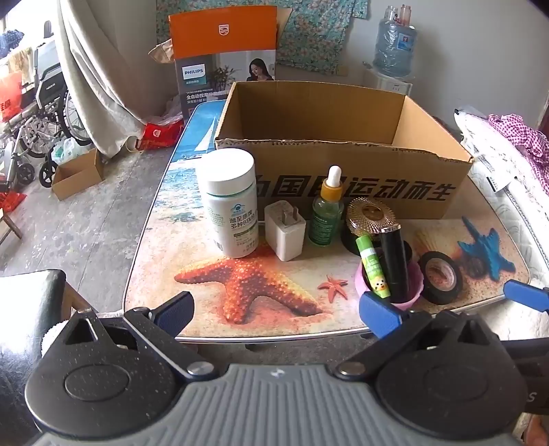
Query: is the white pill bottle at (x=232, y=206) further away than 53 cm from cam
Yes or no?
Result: No
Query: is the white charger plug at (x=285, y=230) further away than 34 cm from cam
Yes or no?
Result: No
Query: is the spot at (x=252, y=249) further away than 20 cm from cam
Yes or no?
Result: Yes
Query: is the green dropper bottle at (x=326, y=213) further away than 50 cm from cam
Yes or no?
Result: No
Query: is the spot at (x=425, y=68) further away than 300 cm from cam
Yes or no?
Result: No
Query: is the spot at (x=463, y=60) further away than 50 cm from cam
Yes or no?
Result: Yes
